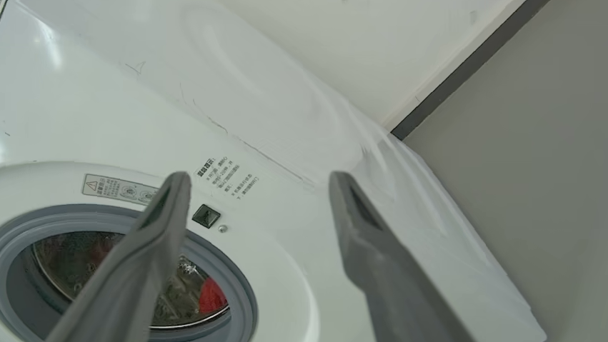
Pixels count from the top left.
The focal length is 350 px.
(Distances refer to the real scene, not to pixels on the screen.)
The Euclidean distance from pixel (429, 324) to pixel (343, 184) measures 46 millimetres.
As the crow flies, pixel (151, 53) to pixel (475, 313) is 449 millimetres.
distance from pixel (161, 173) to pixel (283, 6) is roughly 630 millimetres
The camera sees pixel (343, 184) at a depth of 107 millimetres.
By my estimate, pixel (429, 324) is 69 millimetres from the camera.
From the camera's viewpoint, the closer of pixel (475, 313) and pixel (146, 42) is pixel (146, 42).
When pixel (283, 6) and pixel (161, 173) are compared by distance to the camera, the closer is pixel (161, 173).
